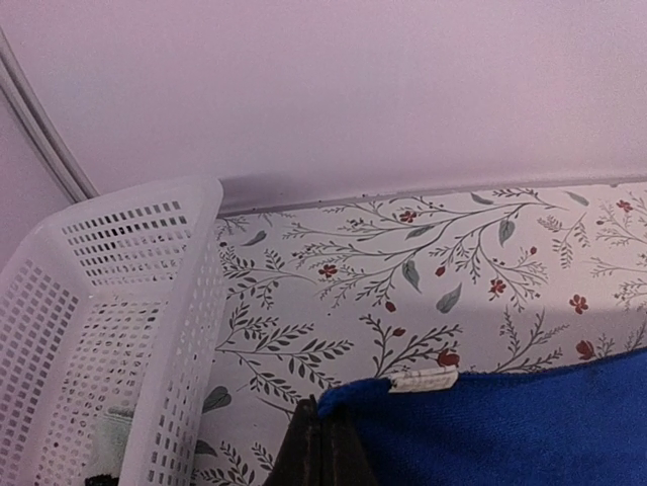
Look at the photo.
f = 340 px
Find the real distance, not the image one, between the spot at pixel (327, 470) and the spot at pixel (228, 55). In millimeters, please. Leave out the unit.
Answer: 311
The spot at pixel (333, 169) — depth? In millimeters, please. Leave out the unit.
Answer: 356
Need depth of the spot at pixel (485, 118) from the camera. In millimeters, please. Leave out the unit.
Answer: 289
Could you estimate how far the spot at pixel (222, 59) is from the camera? In millimeters, please. Leave out the unit.
Answer: 276
From the viewpoint of this shot, is the spot at pixel (370, 87) under 130 mm away?
Answer: no
